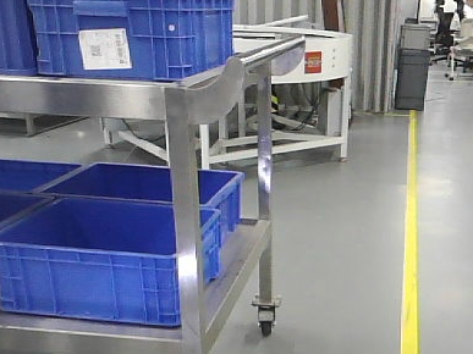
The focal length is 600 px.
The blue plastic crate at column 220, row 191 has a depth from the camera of 160.8 cm.
